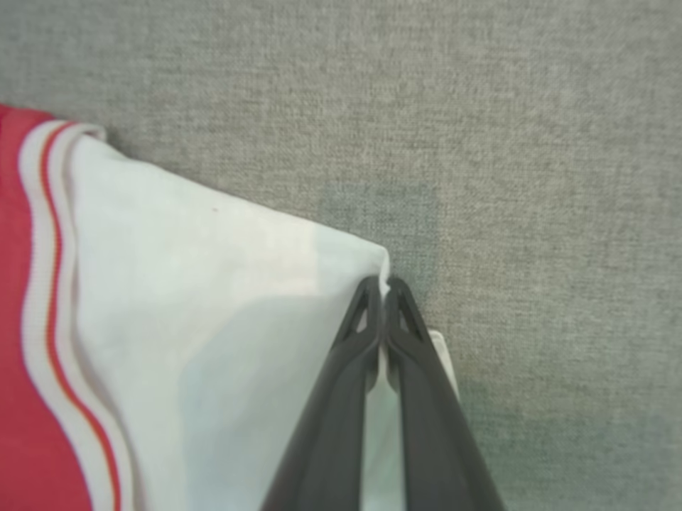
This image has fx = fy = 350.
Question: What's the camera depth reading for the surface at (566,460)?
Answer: 0.095 m

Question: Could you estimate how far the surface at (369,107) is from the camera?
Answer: 0.089 m

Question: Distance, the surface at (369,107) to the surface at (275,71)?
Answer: 0.026 m

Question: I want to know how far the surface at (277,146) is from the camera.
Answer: 0.092 m

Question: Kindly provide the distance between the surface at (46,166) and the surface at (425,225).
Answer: 0.095 m

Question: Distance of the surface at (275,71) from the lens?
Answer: 0.091 m

